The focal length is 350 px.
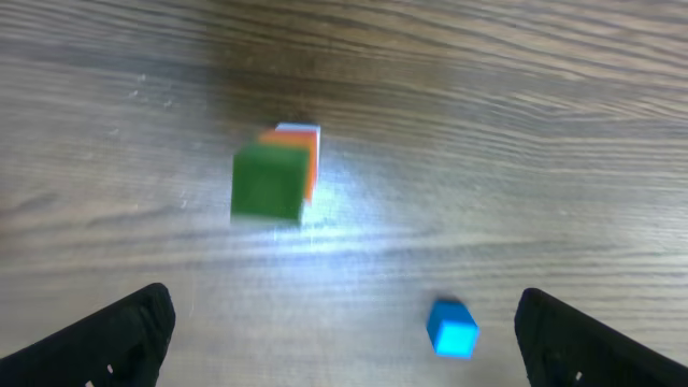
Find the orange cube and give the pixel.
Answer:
(309, 161)

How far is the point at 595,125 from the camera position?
22.9 cm

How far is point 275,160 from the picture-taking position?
12.7 centimetres

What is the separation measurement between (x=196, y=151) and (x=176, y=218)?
4.9cm

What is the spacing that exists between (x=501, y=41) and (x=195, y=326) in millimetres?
285

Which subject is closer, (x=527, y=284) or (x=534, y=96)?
(x=534, y=96)

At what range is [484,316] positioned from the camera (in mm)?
272

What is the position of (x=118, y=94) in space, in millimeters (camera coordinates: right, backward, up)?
(-135, -209, 62)

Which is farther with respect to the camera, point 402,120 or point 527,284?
point 527,284

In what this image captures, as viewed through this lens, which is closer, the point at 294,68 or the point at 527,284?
the point at 294,68

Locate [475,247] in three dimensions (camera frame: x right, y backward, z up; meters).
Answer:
(0.095, -0.252, -0.036)

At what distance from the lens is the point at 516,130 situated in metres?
0.23

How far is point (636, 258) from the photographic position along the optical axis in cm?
26.3

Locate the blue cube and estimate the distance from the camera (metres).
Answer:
[452,327], 0.241 metres

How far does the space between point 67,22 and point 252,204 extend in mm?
174

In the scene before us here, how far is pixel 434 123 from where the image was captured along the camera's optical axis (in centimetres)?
22.3

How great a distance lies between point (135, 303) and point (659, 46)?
0.30m

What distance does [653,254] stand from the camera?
26.3 cm

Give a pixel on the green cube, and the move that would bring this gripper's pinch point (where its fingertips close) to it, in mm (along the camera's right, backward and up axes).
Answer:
(267,186), offset (-28, -28, 33)

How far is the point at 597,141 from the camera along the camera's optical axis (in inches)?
9.16
